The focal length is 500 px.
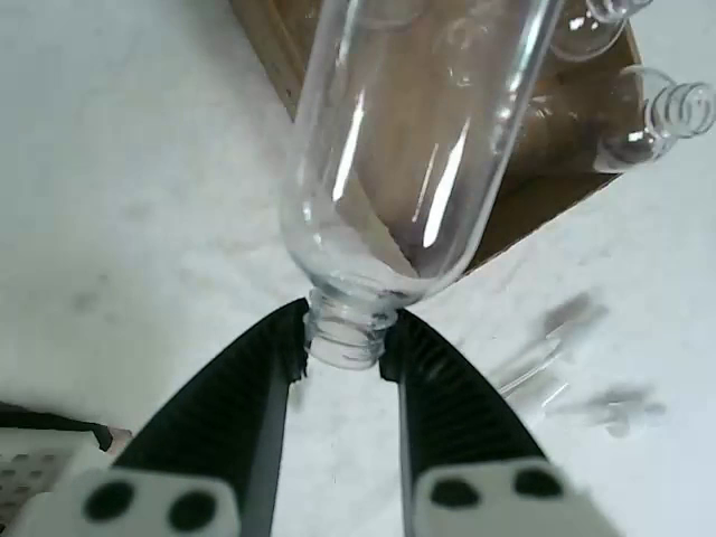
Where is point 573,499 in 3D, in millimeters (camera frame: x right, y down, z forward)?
(30, 34, 75)

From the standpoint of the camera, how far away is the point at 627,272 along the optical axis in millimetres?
351

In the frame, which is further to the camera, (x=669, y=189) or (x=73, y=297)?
(x=669, y=189)

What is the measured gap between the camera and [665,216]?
0.357 metres

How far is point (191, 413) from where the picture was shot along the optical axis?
9.5cm

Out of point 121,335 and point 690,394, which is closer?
point 121,335

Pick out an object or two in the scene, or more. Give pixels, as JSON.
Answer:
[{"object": "clear bottle", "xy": [415, 145]}]

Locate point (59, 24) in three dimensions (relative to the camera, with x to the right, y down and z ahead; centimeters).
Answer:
(-14.3, -11.4, 23.4)

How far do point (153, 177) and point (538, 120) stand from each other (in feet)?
0.717

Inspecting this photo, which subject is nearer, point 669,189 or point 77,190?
point 77,190

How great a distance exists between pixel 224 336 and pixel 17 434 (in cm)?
10.3

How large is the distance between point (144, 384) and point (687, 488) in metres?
0.403

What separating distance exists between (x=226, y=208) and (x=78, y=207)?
69mm

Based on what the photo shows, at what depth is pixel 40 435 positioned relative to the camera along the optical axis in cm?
24.0

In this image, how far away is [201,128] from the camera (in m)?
0.257

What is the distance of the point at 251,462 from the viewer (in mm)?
85

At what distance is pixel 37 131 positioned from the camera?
0.236 metres

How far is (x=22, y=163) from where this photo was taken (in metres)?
0.236
